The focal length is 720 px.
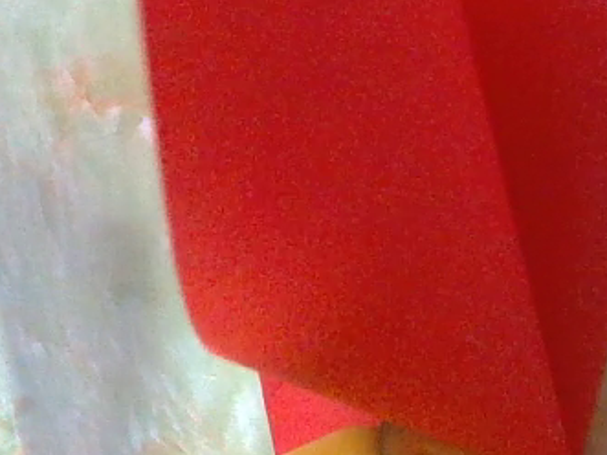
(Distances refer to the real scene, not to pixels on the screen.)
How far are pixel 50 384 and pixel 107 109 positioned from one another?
141 mm

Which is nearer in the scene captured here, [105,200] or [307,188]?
[307,188]

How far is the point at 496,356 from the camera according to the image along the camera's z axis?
0.069 m

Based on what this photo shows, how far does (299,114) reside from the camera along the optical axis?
6.1 cm

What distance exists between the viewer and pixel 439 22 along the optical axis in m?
0.062

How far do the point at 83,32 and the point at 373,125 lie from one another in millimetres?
109

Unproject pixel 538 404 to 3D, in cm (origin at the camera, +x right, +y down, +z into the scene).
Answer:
(2.3, 1.8, 7.0)

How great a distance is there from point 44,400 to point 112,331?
0.348ft

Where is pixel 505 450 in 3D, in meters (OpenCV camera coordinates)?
(0.021, 0.023, 0.072)

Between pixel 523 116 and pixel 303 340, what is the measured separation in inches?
1.19

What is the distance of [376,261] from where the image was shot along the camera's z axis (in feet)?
0.217

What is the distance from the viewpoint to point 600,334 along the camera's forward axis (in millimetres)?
66

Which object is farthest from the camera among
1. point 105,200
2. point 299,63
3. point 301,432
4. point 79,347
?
point 79,347

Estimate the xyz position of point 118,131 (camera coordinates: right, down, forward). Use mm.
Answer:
(-38, -20, 151)

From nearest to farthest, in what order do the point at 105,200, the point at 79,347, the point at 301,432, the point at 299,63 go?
1. the point at 299,63
2. the point at 301,432
3. the point at 105,200
4. the point at 79,347

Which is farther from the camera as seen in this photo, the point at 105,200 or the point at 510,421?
the point at 105,200

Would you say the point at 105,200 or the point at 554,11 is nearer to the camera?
the point at 554,11

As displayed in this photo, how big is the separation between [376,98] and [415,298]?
19 millimetres

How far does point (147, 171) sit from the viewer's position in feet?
0.473

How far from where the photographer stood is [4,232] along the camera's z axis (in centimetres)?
25.9

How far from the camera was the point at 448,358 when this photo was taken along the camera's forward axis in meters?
0.069

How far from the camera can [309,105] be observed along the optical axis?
6.1 centimetres
